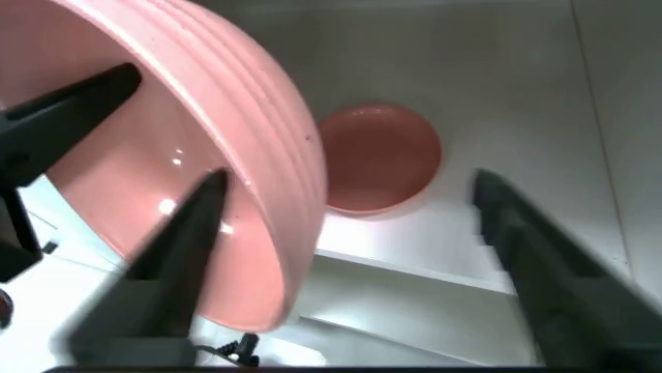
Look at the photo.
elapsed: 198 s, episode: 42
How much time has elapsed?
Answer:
198 seconds
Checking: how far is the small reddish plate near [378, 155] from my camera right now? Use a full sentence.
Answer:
The distance from the camera to the small reddish plate near [378, 155] is 36.2 cm.
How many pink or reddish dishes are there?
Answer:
There are two.
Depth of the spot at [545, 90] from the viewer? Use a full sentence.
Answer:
The estimated depth of the spot at [545, 90] from the camera is 37.8 cm.
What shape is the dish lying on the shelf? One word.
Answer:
Round
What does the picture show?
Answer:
A black gripper holds a pink dish near the camera, with a smaller reddish dish resting on a pale surface behind it.
